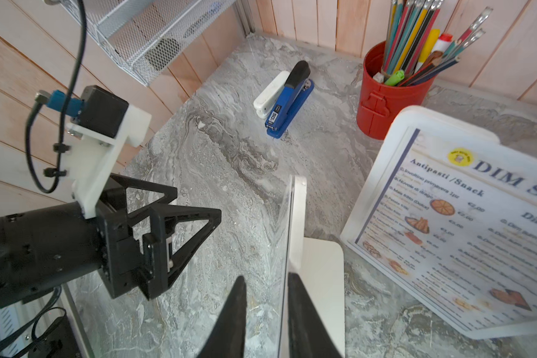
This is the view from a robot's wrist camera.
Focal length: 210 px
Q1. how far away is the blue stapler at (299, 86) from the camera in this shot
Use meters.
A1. 0.433 meters

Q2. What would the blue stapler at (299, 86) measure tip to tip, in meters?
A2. 0.152 meters

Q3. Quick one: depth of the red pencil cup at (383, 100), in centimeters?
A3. 30.2 centimeters

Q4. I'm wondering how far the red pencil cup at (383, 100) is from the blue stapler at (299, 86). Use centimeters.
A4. 17.8 centimeters

